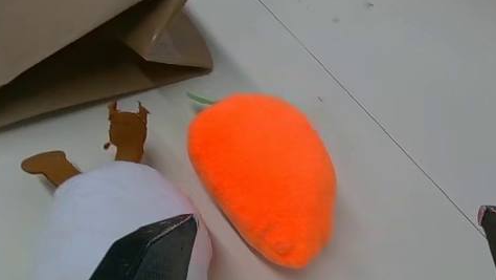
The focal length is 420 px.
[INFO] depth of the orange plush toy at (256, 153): 8 inches.
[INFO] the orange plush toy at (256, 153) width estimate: 2 inches.
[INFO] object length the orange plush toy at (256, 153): 3 inches.
